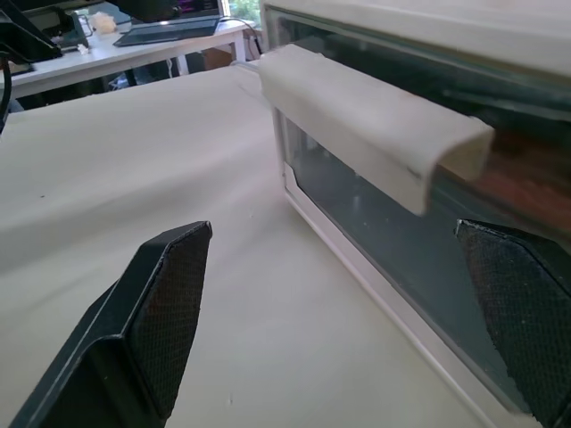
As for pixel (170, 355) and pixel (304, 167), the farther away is pixel (304, 167).
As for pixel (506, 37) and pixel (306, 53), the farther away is pixel (306, 53).
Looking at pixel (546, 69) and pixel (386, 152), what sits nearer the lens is pixel (546, 69).
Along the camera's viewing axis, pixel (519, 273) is 74 mm out.
